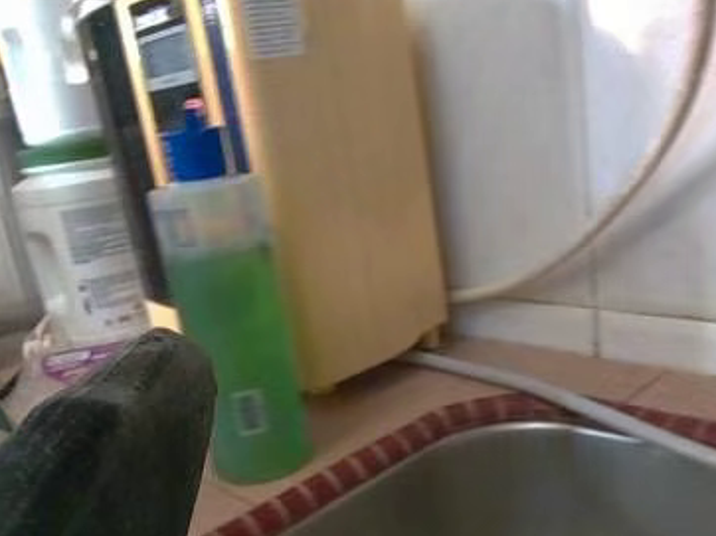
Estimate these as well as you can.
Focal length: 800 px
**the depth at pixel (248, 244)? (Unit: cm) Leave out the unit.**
43.5

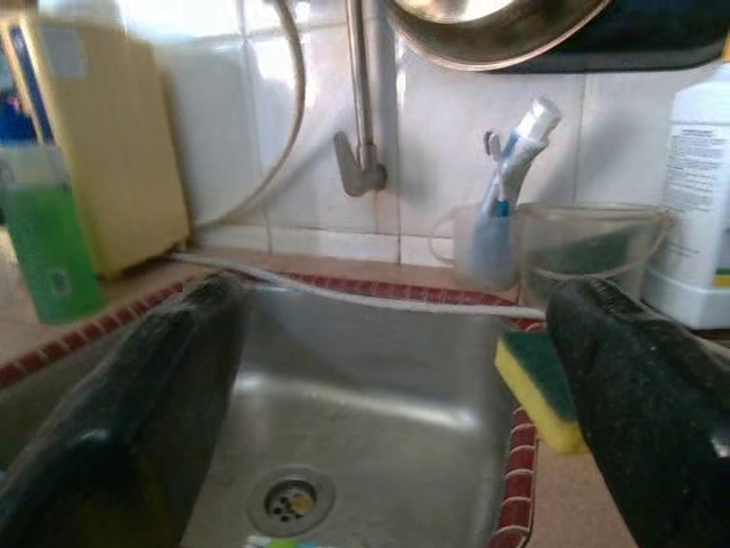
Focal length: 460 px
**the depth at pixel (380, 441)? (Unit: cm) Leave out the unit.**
50.3

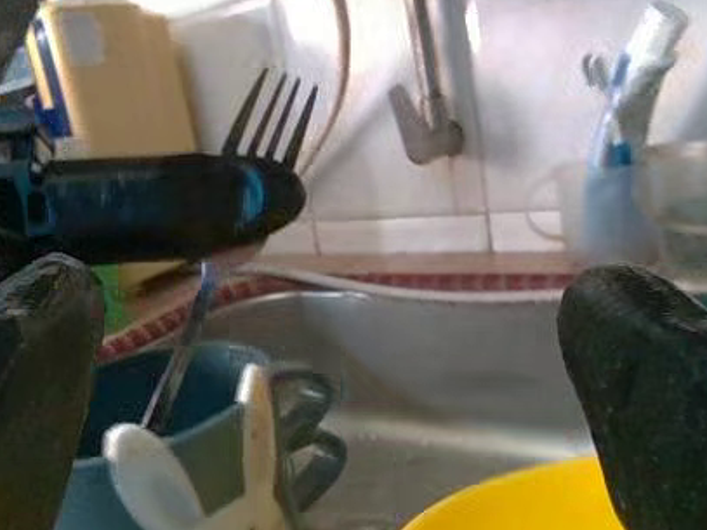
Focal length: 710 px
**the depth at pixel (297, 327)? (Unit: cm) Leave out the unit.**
67.5

